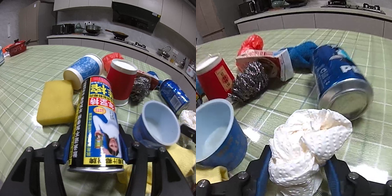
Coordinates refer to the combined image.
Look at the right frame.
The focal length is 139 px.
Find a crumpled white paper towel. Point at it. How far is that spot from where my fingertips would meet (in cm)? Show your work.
Where the fingertips would meet: at (297, 151), depth ≈ 12.9 cm
Crumpled white paper towel: at (307, 142), depth ≈ 9.4 cm
Ahead = object depth − fingertip depth = 9.4 − 12.9 = -3.5 cm
Right of the fingertips ≈ 0.6 cm
Down from the fingertips ≈ -1.6 cm
Total distance = √(ahead² + right² + down²) = √((-3.5)² + 0.6² + (-1.6)²) = 3.9 cm
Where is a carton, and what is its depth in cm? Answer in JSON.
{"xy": [273, 63], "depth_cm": 19.9}
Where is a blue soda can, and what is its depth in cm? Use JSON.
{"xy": [340, 81], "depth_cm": 12.0}
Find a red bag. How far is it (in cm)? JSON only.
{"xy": [251, 44], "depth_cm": 26.6}
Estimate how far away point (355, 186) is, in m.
0.063
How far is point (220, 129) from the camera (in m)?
0.163
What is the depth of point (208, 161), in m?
0.102
